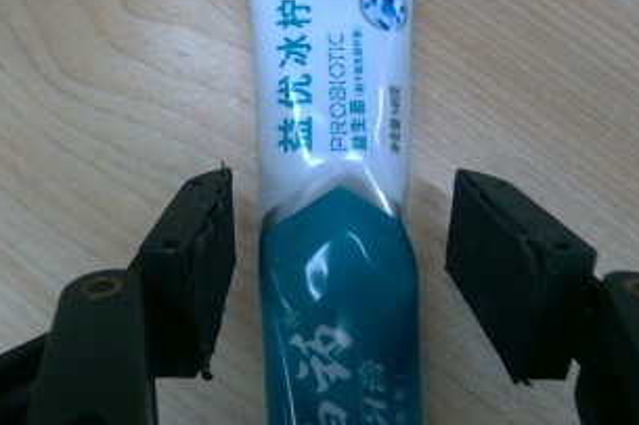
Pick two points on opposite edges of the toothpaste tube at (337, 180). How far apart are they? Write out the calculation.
True size ≈ 3.3 cm
Endpoints: (261, 181), (406, 180)
Apparent size = √((406 − 261)² + (181 − 180)²) = 145 px
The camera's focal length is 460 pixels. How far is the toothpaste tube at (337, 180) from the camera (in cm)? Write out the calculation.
Depth = focal length × true size ÷ apparent size = 460 × 3.3 ÷ 145 = 10.5 cm
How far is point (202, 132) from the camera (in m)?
0.122
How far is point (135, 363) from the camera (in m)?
0.052
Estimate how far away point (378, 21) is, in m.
0.109
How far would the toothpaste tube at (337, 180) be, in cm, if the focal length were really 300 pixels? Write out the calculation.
Depth = focal length × true size ÷ apparent size = 300 × 3.3 ÷ 145 = 6.8 cm
